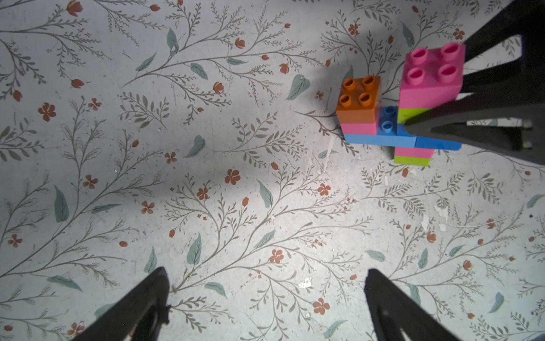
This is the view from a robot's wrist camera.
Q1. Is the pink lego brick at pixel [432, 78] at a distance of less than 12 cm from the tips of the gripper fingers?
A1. No

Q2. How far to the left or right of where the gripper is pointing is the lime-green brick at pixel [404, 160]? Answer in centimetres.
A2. Right: 14.2 cm

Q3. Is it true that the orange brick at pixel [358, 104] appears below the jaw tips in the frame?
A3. No

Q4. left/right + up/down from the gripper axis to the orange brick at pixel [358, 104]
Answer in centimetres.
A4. Right: 7.3 cm and up: 6.2 cm

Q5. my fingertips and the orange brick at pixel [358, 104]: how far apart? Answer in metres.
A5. 0.144 m

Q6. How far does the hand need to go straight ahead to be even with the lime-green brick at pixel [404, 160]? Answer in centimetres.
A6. 12.7 cm

